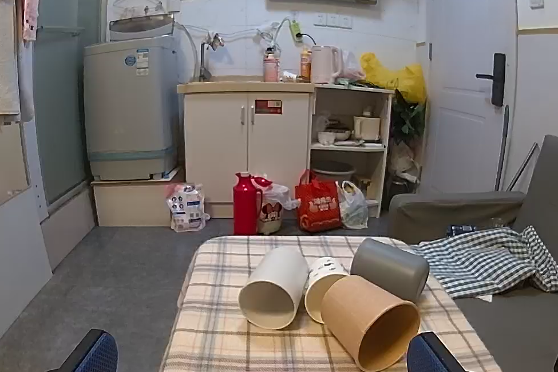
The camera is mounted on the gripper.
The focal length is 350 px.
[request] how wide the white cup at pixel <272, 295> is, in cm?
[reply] roughly 6.6cm
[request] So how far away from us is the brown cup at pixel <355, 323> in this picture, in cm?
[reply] Close to 33.8cm.
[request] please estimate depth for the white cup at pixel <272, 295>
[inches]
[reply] Somewhere near 16.6in.
